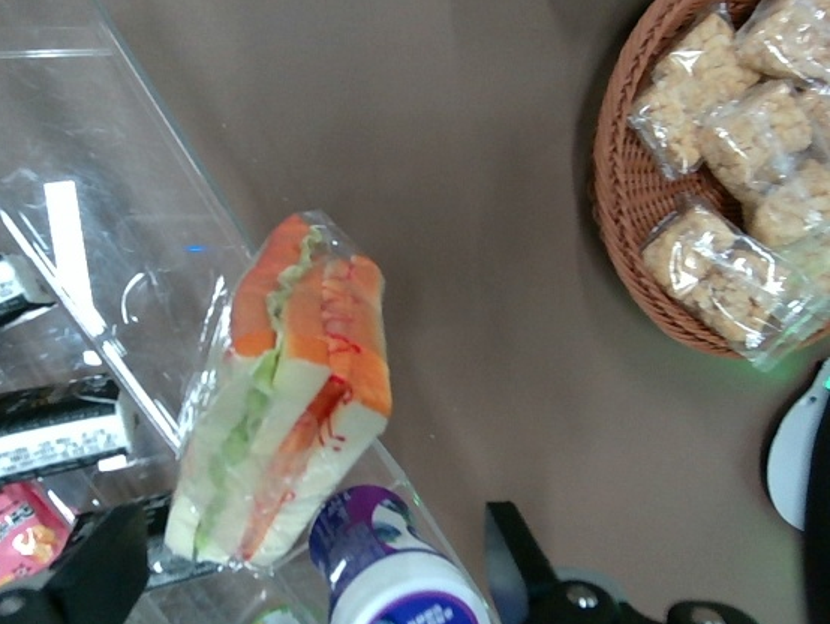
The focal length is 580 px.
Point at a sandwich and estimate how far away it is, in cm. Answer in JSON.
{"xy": [298, 405], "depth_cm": 15.4}
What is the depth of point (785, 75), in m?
0.393
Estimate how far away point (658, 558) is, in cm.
50.5
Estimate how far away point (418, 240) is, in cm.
41.8
